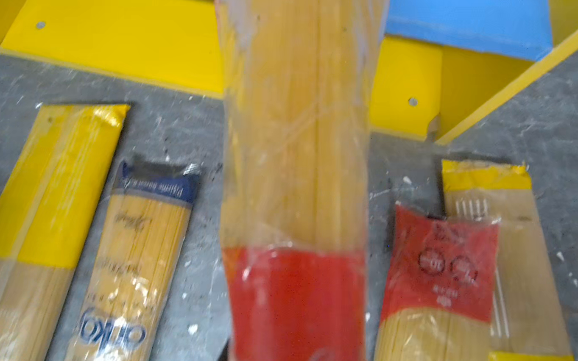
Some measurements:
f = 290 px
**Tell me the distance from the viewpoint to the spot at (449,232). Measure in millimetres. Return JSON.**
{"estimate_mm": 250}

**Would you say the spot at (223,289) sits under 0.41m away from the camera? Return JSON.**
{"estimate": true}

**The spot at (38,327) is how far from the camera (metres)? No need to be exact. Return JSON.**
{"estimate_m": 0.24}

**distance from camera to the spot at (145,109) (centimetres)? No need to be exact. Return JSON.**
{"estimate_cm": 31}

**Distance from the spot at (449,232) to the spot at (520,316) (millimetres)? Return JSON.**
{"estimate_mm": 84}

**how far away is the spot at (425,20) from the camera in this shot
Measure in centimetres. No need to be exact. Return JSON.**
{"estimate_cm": 17}

